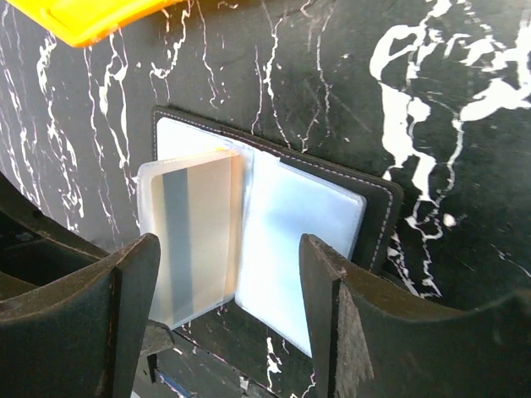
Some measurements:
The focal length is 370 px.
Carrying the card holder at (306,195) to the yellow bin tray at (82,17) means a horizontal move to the left in the frame.
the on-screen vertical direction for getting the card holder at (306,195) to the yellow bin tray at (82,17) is up
